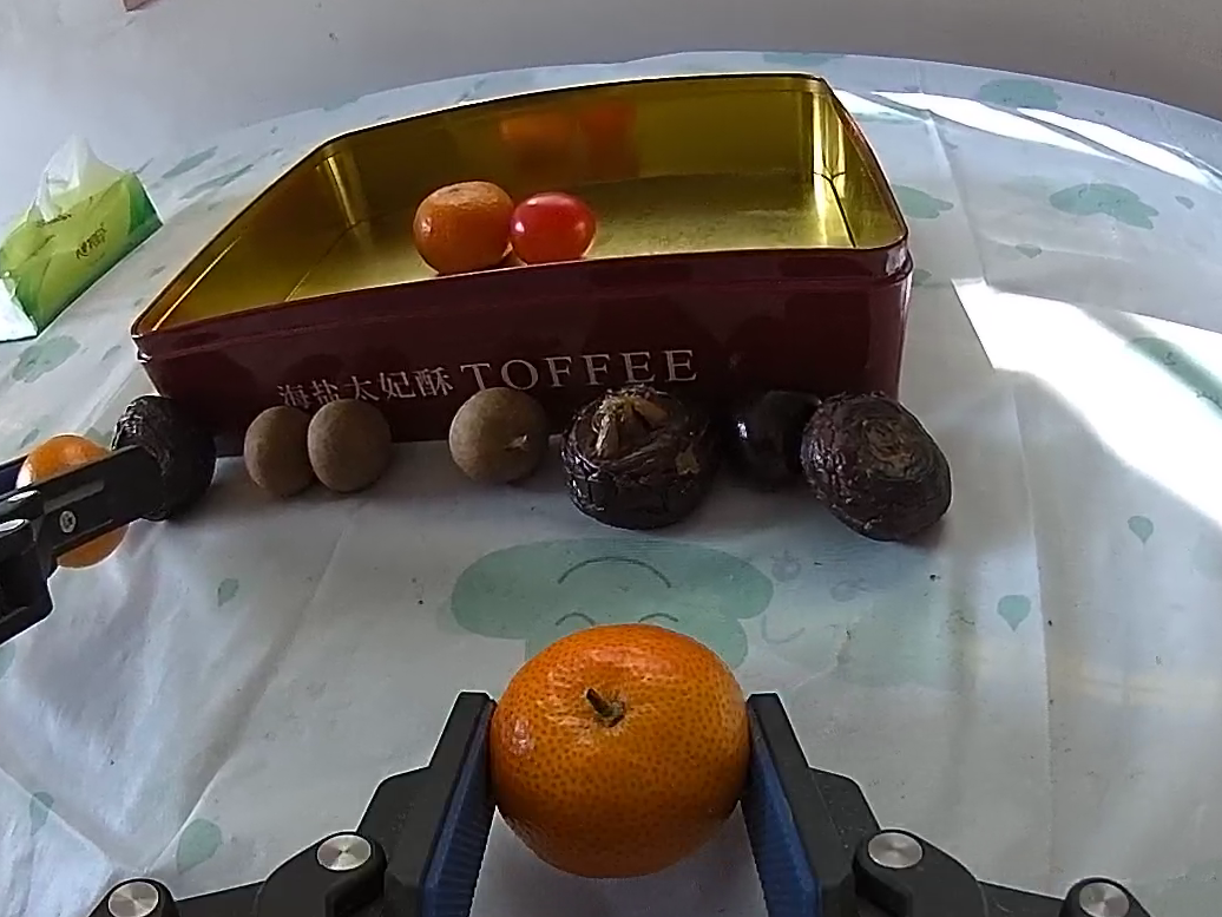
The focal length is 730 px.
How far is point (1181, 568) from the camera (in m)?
0.136
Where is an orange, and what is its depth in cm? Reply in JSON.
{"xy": [618, 735], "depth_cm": 9.7}
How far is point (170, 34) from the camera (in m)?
0.654
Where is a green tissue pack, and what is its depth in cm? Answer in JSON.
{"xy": [93, 214], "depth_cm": 37.3}
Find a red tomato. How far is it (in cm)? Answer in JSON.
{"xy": [552, 224], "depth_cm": 24.4}
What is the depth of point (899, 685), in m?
0.134
